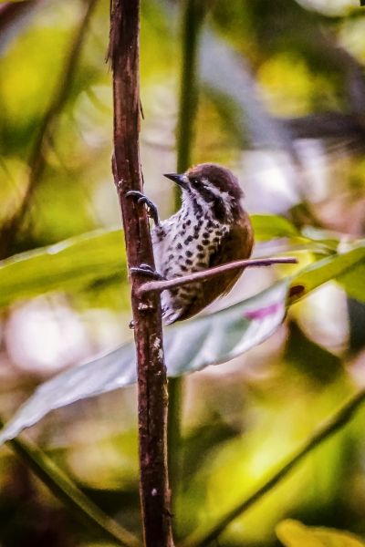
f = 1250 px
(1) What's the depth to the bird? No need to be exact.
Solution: About 66 cm.
